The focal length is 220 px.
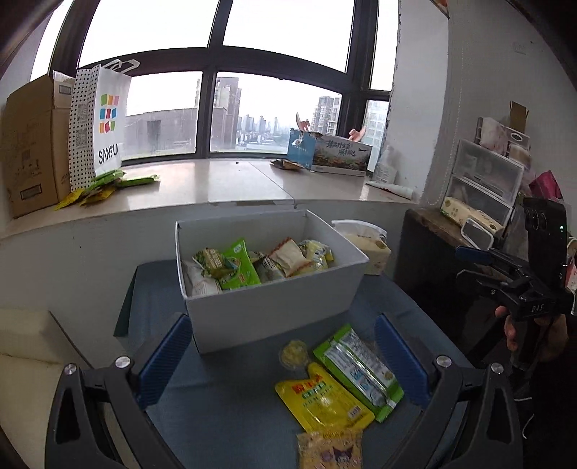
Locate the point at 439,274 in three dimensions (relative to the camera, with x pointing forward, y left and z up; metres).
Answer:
(1.144, -0.973, -0.154)

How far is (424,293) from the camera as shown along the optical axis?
3.883ft

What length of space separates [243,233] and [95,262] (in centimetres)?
37.0

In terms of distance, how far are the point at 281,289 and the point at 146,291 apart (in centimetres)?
28.3

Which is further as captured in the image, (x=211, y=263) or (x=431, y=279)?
(x=431, y=279)

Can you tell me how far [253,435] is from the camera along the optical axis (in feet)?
0.653

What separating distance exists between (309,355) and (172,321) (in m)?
0.276

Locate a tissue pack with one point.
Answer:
(364,245)

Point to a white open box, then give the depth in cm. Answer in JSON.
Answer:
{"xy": [267, 310], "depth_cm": 29.6}

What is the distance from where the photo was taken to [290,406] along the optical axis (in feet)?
0.764

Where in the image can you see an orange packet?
[330,451]

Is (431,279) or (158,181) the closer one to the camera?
(158,181)

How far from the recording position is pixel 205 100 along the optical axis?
730 mm

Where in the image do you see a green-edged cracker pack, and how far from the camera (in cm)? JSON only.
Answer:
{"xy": [361, 368], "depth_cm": 27.0}

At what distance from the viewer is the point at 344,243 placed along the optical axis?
0.400m

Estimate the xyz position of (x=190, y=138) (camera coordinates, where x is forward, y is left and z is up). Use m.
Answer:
(0.819, 0.409, 0.487)

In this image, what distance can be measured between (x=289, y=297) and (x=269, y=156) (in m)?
0.867

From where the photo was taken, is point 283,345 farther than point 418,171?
No

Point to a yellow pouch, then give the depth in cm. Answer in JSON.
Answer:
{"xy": [325, 397], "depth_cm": 23.7}

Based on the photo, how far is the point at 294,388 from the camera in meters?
0.252

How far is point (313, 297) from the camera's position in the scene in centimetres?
32.8
